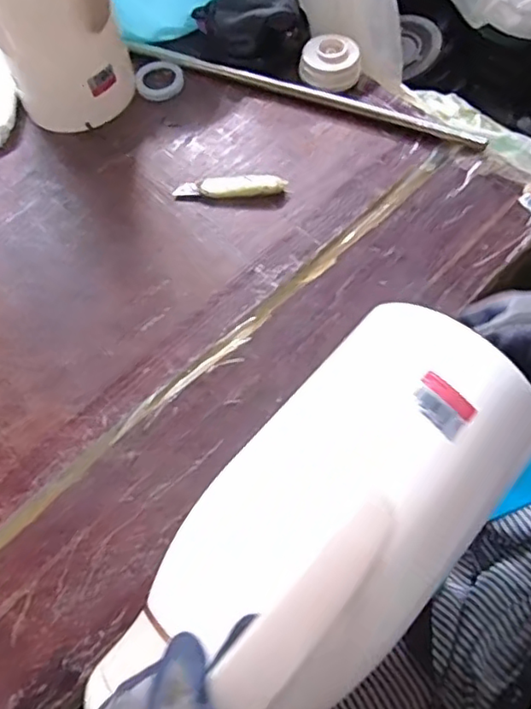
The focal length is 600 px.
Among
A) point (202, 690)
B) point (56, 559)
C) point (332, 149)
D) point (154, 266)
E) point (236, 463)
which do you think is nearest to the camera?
point (202, 690)

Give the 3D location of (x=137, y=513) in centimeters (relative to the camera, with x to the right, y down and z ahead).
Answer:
(-10.0, 12.2, 46.8)

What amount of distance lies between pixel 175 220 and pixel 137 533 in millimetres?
295

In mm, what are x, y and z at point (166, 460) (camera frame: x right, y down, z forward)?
(-81, 85, 486)

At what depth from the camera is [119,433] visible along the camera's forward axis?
1.622ft

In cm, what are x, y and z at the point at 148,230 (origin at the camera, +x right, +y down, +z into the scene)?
(-11.7, -12.4, 57.8)

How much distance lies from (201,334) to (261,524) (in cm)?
22.3

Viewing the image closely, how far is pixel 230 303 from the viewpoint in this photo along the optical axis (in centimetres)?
54.4

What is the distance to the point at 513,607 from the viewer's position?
0.46 m

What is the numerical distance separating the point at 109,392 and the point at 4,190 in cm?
27.0

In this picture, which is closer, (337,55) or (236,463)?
(236,463)

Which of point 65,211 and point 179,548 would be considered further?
point 65,211

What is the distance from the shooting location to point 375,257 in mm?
563

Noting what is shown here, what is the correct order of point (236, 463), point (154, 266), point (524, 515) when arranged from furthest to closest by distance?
point (154, 266), point (524, 515), point (236, 463)

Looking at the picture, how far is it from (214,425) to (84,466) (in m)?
0.11

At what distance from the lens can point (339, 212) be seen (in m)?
0.59

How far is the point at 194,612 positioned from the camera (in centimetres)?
31.4

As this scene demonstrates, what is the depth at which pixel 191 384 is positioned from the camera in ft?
1.67

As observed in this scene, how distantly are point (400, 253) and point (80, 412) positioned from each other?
0.33m

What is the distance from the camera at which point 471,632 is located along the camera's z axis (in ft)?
1.53

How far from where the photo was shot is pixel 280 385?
50.9 centimetres

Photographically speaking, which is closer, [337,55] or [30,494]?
[30,494]

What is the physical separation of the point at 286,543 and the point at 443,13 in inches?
30.22
